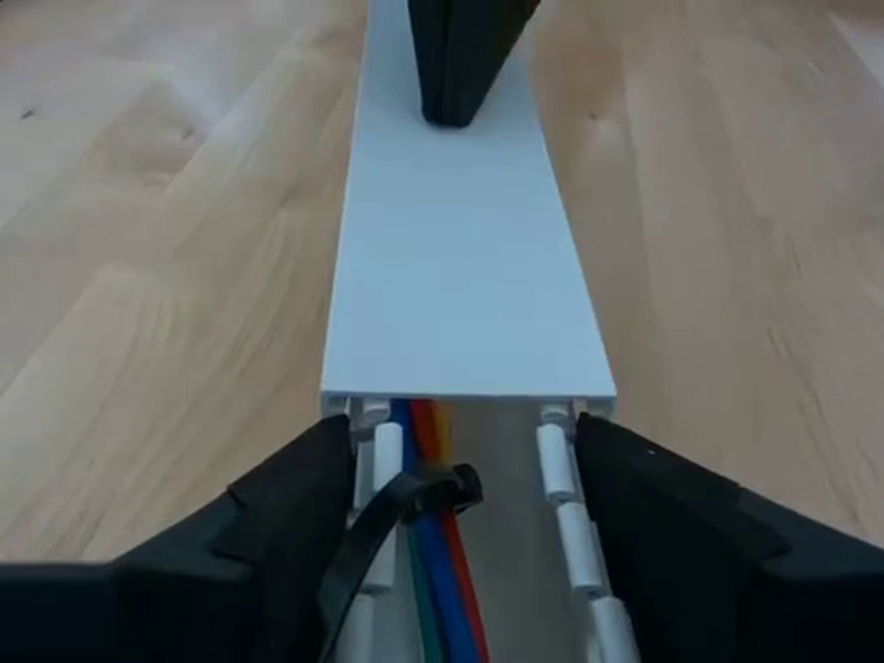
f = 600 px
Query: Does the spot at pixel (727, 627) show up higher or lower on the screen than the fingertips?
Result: The spot at pixel (727, 627) is lower in the shot.
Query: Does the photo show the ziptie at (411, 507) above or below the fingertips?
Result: The ziptie at (411, 507) appears below the fingertips in the photo.
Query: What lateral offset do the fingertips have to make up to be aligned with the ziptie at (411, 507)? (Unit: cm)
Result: 1.1 centimeters to the left, more or less.
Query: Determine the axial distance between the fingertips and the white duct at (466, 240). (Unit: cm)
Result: 3.1 centimeters forward.
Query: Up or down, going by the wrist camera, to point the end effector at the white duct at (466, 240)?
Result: The gripper should go up.
